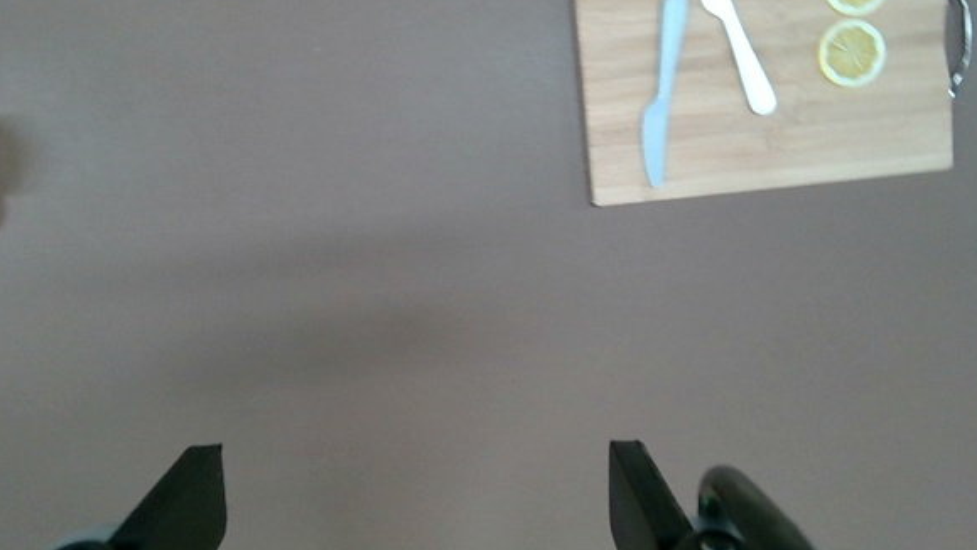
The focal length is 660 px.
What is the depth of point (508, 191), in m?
0.61
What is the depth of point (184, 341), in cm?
63.5
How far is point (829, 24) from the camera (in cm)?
58.2
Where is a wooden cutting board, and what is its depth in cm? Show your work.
Location: (829, 132)
Edges: (581, 71), (943, 33)
Apparent size = √((943 - 581)² + (71 - 33)²) = 364 px
True size ≈ 32.6 cm
Depth = focal length × true size / apparent size = 660 × 32.6 / 364 = 59.1 cm
